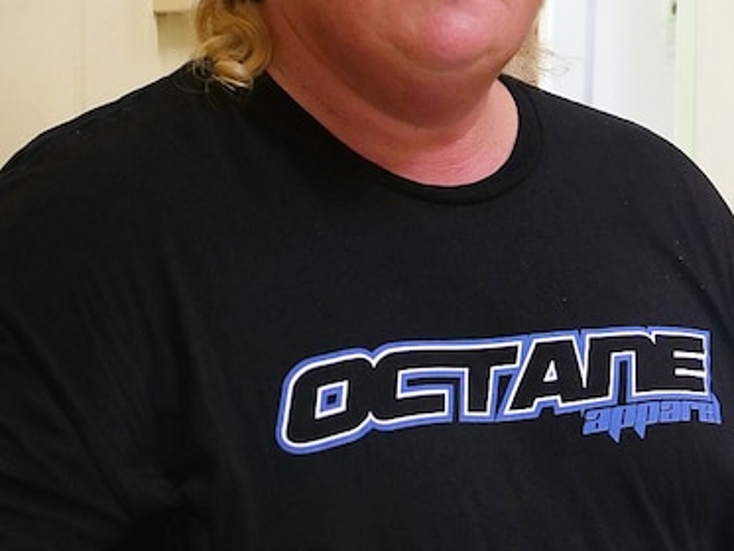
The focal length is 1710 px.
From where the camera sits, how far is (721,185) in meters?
2.08

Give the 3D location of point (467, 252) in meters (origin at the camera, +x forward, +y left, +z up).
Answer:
(1.26, -0.07, 0.02)

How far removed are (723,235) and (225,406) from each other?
52 centimetres

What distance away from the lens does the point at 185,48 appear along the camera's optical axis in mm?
1541

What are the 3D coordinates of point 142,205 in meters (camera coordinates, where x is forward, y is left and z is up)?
(1.18, 0.15, 0.05)

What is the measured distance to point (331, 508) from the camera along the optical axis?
1.16 metres

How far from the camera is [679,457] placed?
1.30 metres

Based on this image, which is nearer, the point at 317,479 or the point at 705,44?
the point at 317,479

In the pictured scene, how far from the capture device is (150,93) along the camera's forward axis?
1.26 m

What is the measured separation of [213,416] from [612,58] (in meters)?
1.40

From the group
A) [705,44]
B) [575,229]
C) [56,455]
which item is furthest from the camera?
[705,44]

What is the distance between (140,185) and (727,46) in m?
1.08

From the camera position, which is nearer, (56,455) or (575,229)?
(56,455)

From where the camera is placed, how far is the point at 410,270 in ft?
4.05

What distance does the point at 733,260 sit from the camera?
1.45m

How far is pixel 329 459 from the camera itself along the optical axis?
1.17 m

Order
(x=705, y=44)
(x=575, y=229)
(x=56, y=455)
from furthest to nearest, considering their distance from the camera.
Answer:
1. (x=705, y=44)
2. (x=575, y=229)
3. (x=56, y=455)

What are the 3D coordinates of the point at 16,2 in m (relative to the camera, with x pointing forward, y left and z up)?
(1.40, 0.28, 0.22)

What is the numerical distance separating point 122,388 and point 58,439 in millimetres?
55

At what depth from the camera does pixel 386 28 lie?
1.23m

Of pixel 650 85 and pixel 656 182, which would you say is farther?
pixel 650 85

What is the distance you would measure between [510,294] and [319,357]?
0.53ft

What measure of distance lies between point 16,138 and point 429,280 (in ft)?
1.30
